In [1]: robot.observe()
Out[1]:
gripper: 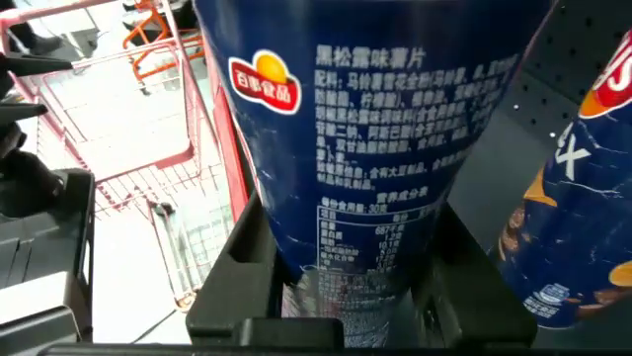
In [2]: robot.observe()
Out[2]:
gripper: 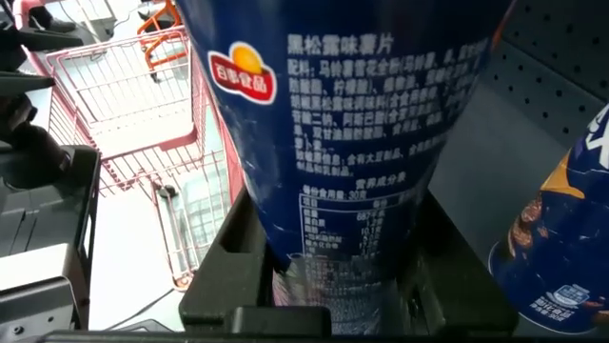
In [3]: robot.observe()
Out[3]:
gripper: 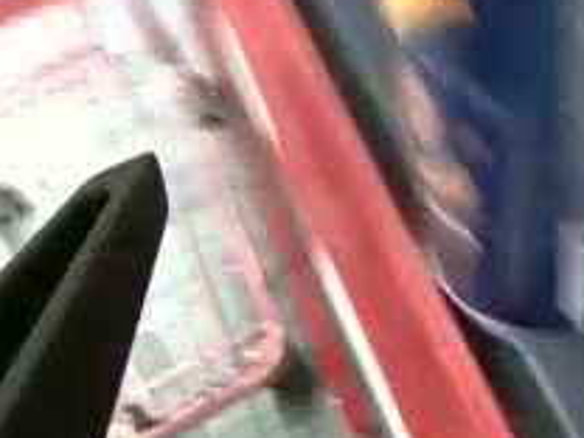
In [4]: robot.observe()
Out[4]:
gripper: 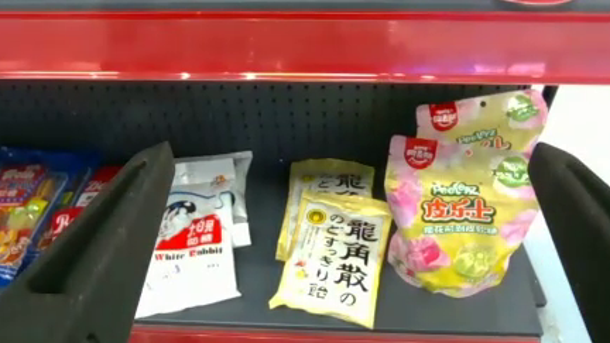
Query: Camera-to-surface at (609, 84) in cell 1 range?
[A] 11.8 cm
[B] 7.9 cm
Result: A
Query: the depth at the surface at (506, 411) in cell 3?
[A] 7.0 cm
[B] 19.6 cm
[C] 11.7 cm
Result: B
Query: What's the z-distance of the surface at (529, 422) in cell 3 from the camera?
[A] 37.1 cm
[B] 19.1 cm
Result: B
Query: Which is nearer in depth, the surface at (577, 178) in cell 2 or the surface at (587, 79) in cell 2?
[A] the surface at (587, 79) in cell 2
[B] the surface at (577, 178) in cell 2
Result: B
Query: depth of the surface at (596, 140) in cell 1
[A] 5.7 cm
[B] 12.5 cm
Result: B
